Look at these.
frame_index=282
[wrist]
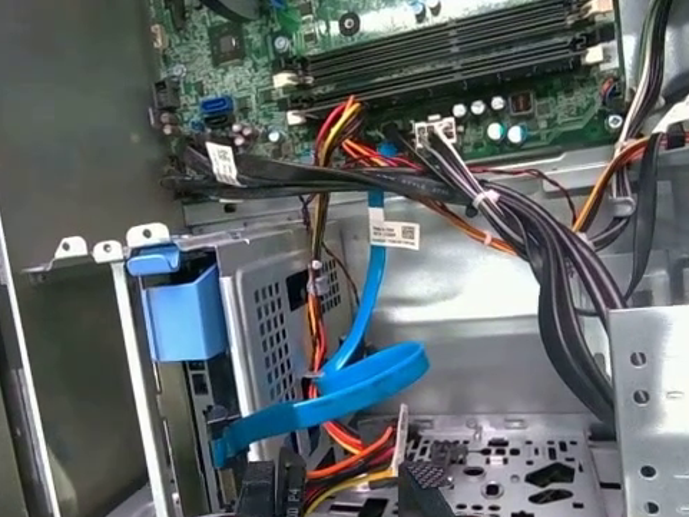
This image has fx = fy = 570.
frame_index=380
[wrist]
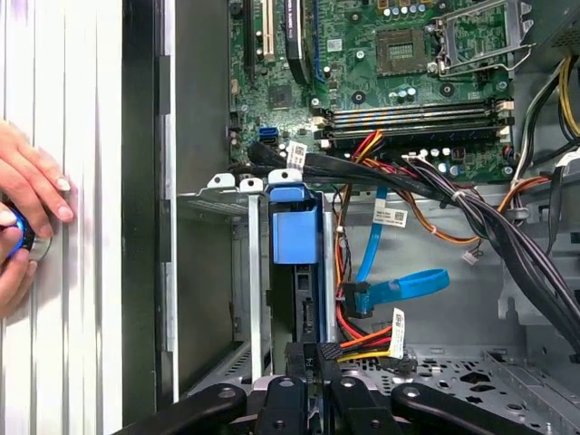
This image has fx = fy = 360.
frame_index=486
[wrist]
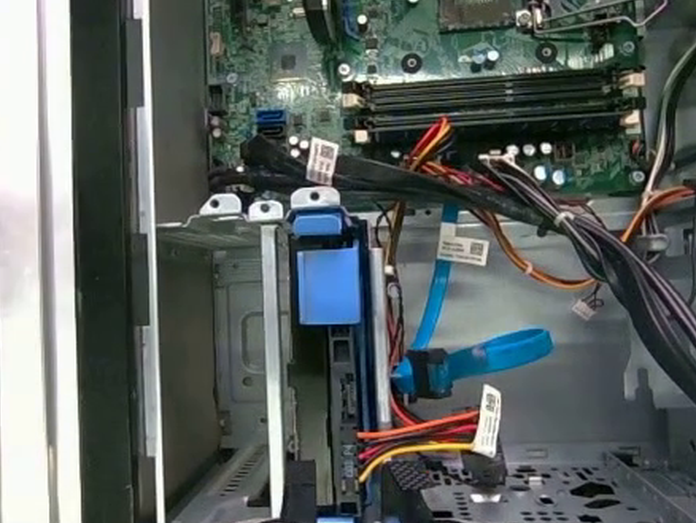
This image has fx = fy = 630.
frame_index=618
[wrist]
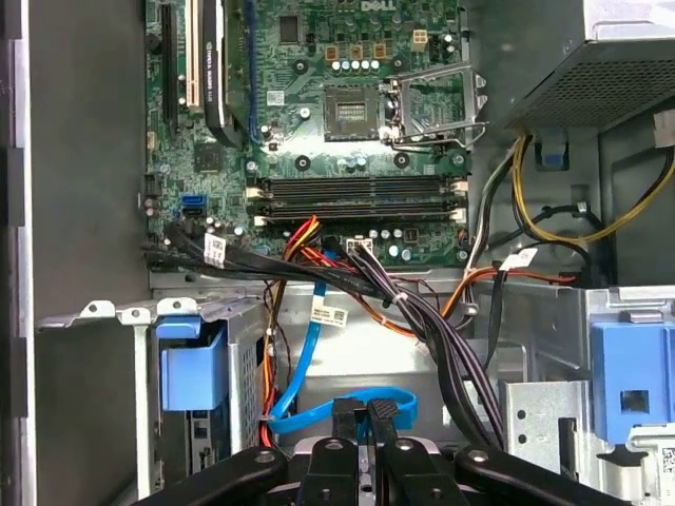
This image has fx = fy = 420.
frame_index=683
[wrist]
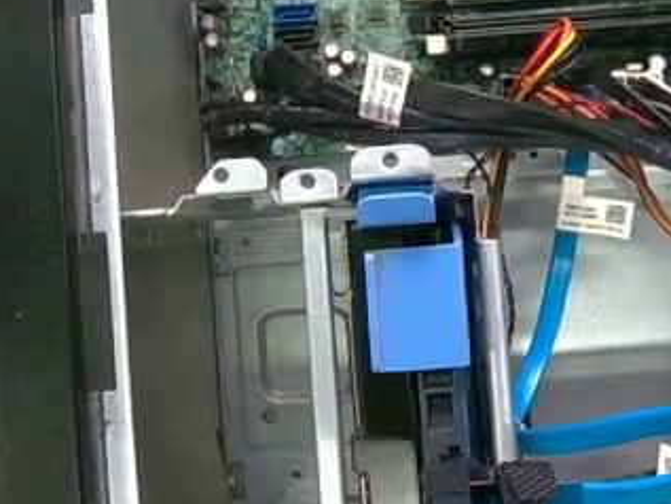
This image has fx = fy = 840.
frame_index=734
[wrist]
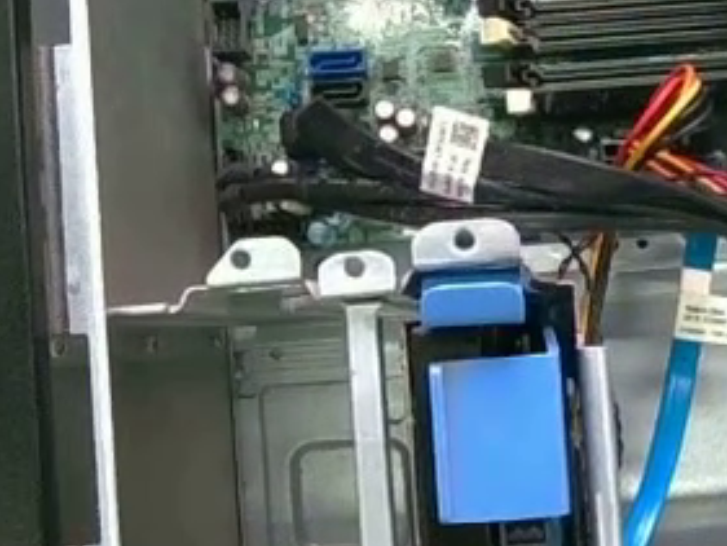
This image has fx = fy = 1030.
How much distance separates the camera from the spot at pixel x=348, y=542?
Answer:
31.8 cm, roughly.
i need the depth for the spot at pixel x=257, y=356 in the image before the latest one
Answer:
I'd say 34.1 cm.
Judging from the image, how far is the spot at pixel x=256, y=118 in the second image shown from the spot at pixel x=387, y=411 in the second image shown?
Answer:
Straight line: 28.6 cm.
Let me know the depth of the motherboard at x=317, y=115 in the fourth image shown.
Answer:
Somewhere near 31.9 cm.
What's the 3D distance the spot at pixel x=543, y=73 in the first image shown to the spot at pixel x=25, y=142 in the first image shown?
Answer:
The distance is about 23.1 cm.
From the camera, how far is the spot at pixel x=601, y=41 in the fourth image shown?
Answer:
The camera is 17.8 cm from the spot at pixel x=601, y=41 in the fourth image shown.
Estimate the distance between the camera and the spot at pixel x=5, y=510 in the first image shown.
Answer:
It's 20.3 cm away.
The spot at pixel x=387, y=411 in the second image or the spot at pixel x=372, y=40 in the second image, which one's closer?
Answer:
I'd say the spot at pixel x=387, y=411 in the second image.
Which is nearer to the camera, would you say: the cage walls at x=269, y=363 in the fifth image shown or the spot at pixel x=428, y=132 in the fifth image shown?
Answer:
The spot at pixel x=428, y=132 in the fifth image shown.
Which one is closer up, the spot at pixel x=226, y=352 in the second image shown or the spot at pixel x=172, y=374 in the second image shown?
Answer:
I'd say the spot at pixel x=172, y=374 in the second image shown.
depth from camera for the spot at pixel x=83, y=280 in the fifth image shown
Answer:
The depth is 17.4 cm.
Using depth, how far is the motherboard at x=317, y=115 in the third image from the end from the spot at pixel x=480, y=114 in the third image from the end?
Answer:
11.9 cm or so.
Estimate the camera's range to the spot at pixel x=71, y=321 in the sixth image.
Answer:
The camera is 16.2 cm from the spot at pixel x=71, y=321 in the sixth image.
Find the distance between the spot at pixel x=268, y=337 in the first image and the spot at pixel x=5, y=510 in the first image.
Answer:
That's roughly 11.9 cm.
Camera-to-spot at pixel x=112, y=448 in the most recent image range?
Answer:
Roughly 16.2 cm.
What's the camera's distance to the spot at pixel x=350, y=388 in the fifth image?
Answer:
It's about 18.8 cm away.
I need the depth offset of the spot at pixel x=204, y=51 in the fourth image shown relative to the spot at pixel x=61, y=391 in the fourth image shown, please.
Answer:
The spot at pixel x=204, y=51 in the fourth image shown is farther by 3.9 cm.
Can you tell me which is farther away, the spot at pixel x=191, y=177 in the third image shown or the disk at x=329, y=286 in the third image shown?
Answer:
The farther one is the spot at pixel x=191, y=177 in the third image shown.
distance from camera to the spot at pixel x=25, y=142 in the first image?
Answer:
21.7 cm or so.
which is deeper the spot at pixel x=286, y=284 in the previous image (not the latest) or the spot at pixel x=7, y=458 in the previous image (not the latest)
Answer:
The spot at pixel x=286, y=284 in the previous image (not the latest) is the more distant one.
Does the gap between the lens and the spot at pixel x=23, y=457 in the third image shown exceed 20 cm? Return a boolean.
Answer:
true
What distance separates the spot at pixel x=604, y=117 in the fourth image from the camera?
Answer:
Depth: 27.1 cm.
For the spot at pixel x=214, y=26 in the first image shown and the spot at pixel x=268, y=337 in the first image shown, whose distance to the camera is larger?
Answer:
The more distant is the spot at pixel x=214, y=26 in the first image shown.
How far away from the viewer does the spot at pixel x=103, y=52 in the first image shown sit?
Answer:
Approximately 28.5 cm.
